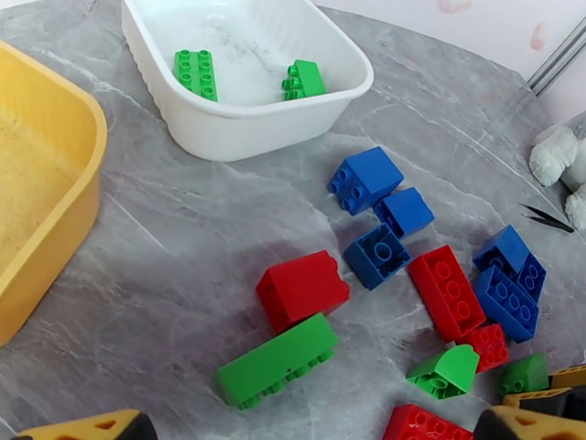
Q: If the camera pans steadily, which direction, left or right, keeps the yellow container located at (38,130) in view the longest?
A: Left
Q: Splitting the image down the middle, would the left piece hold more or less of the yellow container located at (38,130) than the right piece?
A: More
